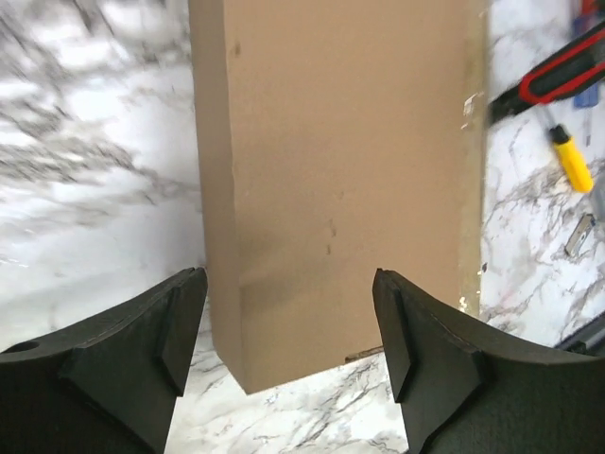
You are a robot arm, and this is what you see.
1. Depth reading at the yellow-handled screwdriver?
40.2 centimetres
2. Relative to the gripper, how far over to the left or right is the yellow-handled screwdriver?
right 29.7 centimetres
